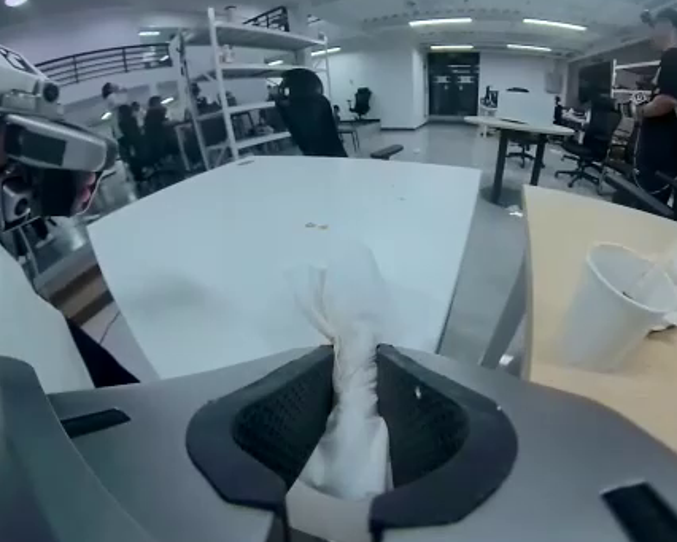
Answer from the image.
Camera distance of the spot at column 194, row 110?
206.0 centimetres
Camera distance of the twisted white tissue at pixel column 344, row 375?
11.5 centimetres
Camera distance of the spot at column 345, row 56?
461.7 centimetres
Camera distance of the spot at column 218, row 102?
194.5 centimetres
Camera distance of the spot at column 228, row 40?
177.9 centimetres
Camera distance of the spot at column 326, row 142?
110.8 centimetres
